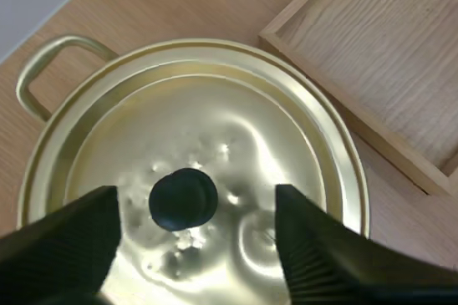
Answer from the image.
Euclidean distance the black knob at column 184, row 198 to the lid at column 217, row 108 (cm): 5.4
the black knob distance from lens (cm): 13.4
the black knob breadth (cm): 3.0
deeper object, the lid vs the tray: tray
